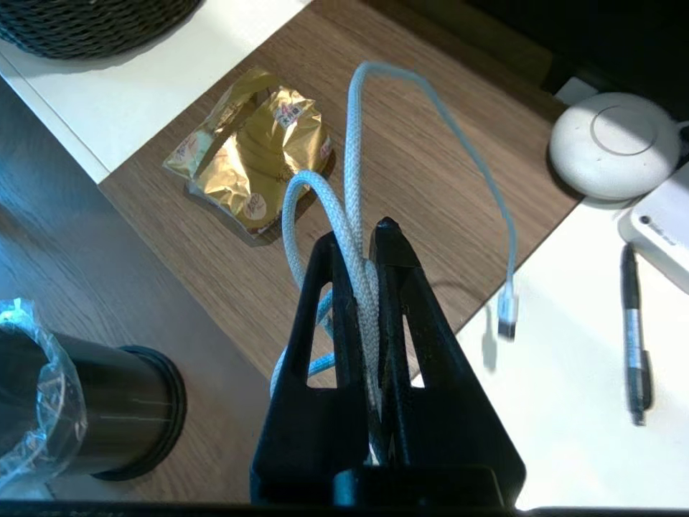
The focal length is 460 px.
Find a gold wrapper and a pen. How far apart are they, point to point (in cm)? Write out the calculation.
Gold wrapper: pixel (260, 141), depth ≈ 41.5 cm
Pen: pixel (636, 354), depth ≈ 35.7 cm
Offset across the image ≈ 35.1 cm
Depth offset = 41.5 - 35.7 = 5.8 cm
Straight-line distance = √(offset across the image² + depth offset²) = √(35.1² + 5.8²) = 35.6 cm
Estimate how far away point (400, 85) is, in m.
0.482
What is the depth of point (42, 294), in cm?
94.6
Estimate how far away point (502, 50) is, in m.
0.486
